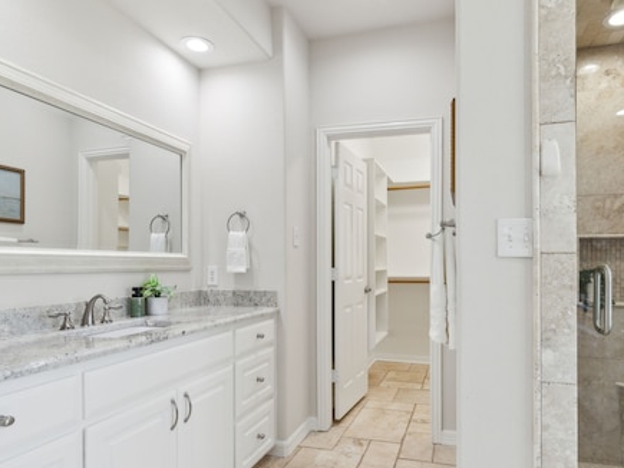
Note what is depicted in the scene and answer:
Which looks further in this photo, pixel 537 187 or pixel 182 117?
pixel 182 117

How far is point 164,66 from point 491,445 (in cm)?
254

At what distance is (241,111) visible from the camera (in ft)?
9.32

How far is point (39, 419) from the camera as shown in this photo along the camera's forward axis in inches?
46.7

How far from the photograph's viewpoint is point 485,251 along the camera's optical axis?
53.3 inches

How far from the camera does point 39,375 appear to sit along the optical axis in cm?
121

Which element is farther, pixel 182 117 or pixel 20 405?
pixel 182 117

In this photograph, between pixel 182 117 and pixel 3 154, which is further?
pixel 182 117

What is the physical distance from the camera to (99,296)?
196 cm

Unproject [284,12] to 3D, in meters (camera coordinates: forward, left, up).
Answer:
(2.79, 0.16, 1.37)

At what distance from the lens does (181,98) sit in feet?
9.13

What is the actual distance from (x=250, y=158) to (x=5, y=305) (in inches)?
60.4

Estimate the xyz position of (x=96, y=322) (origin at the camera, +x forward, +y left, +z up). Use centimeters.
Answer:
(204, 98, -41)

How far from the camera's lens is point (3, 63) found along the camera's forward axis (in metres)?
1.75

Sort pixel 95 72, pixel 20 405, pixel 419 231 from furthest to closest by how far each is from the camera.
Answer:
1. pixel 419 231
2. pixel 95 72
3. pixel 20 405

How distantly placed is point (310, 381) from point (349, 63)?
2.23 m

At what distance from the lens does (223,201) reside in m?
2.85

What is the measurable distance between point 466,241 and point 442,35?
2.04 meters

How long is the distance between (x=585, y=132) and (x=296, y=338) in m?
1.96

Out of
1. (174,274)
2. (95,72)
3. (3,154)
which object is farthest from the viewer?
(174,274)

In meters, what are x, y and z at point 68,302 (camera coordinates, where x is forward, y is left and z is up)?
(1.95, 1.06, -0.30)

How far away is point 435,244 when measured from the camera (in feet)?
6.46

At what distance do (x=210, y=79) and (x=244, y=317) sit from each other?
5.35ft
